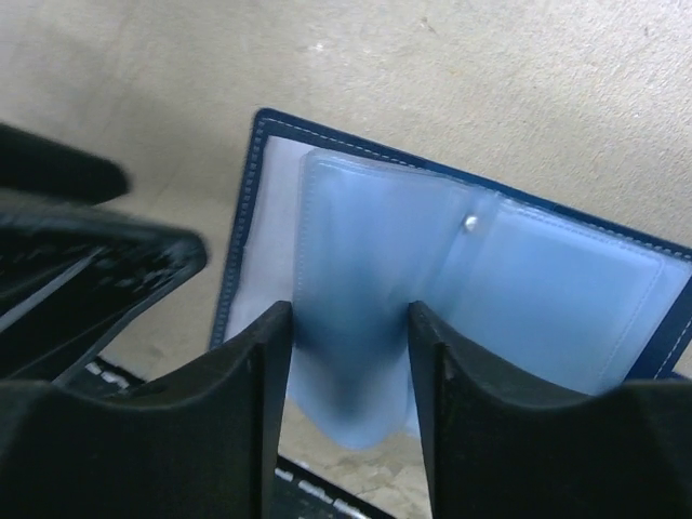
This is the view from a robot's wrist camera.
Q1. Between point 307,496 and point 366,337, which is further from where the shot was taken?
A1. Point 307,496.

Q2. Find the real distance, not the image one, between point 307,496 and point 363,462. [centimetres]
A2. About 3.5 centimeters.

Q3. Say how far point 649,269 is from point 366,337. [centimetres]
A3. About 9.3 centimeters.

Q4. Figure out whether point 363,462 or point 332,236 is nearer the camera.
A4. Point 332,236.

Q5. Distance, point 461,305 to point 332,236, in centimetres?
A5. About 5.3 centimeters.

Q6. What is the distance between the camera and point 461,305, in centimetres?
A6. About 14.8 centimeters.

